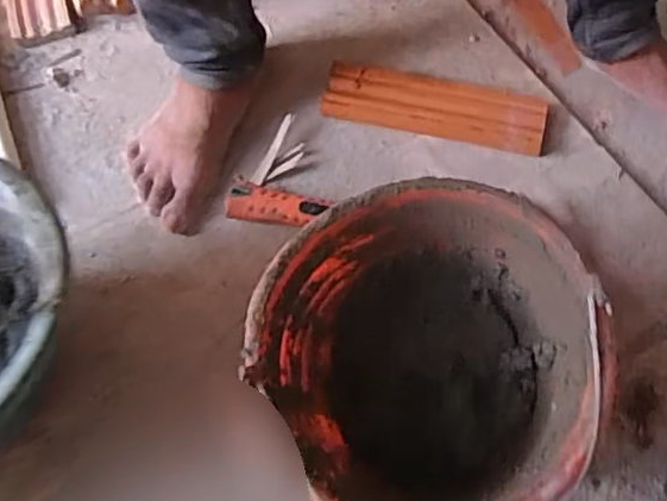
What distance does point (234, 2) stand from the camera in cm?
62.6

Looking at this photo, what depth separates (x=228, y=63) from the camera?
2.135 feet

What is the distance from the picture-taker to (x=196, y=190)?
68.8 centimetres

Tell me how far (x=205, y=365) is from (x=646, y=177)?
465mm

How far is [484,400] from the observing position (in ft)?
1.843

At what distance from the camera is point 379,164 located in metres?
0.695

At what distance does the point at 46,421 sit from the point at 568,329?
446mm

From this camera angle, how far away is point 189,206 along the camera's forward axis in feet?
2.252

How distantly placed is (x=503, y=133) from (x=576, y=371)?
29.6 centimetres

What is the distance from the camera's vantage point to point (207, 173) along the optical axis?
69.1 cm

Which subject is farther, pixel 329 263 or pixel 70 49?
pixel 70 49

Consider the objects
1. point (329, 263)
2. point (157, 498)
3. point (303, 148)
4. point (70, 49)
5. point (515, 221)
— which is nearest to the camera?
point (515, 221)

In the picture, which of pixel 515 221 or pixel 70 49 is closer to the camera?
pixel 515 221

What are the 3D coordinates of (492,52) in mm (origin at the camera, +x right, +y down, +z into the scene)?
(178, -220, 732)

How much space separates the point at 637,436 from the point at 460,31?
45.9 cm

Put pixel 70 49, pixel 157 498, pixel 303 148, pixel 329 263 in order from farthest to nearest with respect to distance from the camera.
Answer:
1. pixel 70 49
2. pixel 303 148
3. pixel 157 498
4. pixel 329 263

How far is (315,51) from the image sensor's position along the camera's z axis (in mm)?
749

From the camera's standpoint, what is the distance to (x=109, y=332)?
2.214 ft

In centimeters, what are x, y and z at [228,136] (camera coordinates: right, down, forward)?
(-10.0, -11.5, 69.9)

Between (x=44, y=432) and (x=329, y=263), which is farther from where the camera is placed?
(x=44, y=432)

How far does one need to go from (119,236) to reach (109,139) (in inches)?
4.21

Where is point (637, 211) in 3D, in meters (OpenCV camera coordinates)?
(0.301, -0.039, 0.642)

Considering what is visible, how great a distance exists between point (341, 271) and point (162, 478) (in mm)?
236
